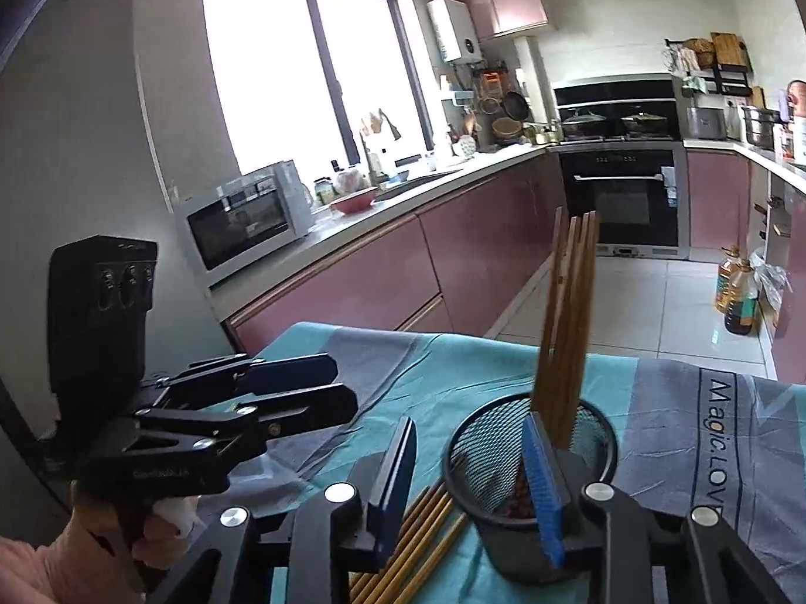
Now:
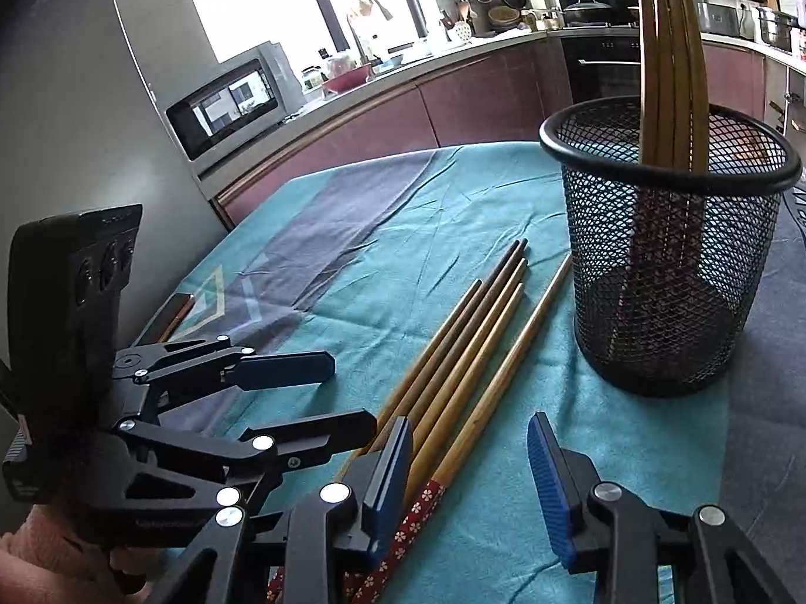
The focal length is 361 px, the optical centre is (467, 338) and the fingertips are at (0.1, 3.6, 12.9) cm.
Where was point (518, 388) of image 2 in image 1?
[442, 569]
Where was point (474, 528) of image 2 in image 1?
out of view
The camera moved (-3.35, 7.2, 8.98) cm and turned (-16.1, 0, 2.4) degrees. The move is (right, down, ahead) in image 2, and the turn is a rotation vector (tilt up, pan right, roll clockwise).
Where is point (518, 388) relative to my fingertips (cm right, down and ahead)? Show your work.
In image 1: (442, 569)
Lens distortion: too large to triangulate
Depth by eye ≈ 15.1 cm
Right of the camera = (x − centre x) × depth ÷ focal length = (518 − 467) × 15.1 ÷ 361 = 2.1 cm
Down from the camera = (y − centre y) × depth ÷ focal length = (388 − 338) × 15.1 ÷ 361 = 2.1 cm
Offset = (right, down, depth) − fingertips = (2.1, 2.1, 15.1) − (0.1, 3.6, 12.9) = (2.0, -1.5, 2.2) cm
Between the fingers? no
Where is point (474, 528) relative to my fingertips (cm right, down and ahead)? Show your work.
In image 1: out of view, so can't triangulate
Depth by eye ≈ 11.7 cm
Right of the camera ≈ 0.3 cm
Down from the camera ≈ 6.9 cm
Offset = (right, down, depth) − fingertips = (0.3, 6.9, 11.7) − (0.1, 3.6, 12.9) = (0.2, 3.3, -1.2) cm
Between the fingers? no
